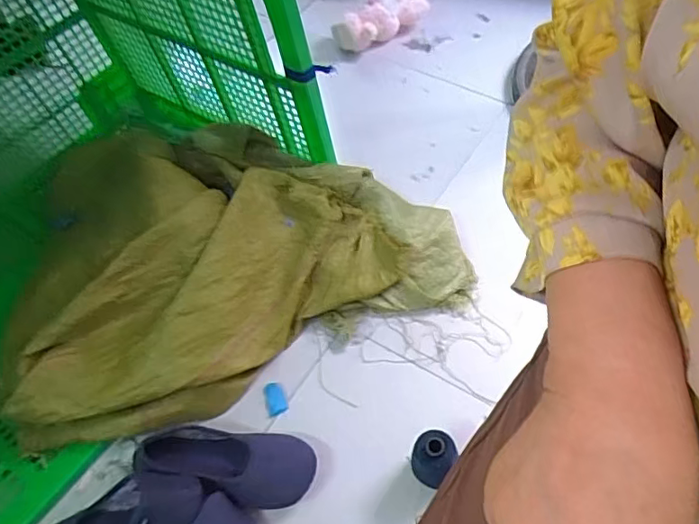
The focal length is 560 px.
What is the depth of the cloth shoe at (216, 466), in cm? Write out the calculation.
Edges: (133, 466), (316, 471)
Physical span parallel to the image plane ≈ 25.3 cm
Span in the image = √((316 − 133)² + (471 − 466)²) = 183 px
Distance from the camera = focal length × physical span / span in the image = 560 × 25.3 / 183 = 77.4 cm
